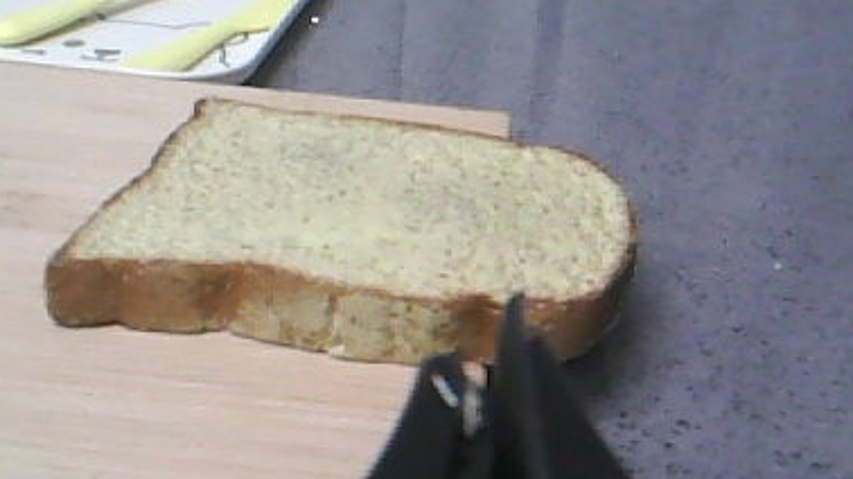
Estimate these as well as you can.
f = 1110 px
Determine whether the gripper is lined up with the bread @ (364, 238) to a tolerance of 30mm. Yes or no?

No.

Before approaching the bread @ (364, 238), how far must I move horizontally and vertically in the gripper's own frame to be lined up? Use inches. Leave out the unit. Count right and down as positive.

-1.2, 2.2

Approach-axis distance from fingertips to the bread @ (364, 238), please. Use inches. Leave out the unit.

6.4

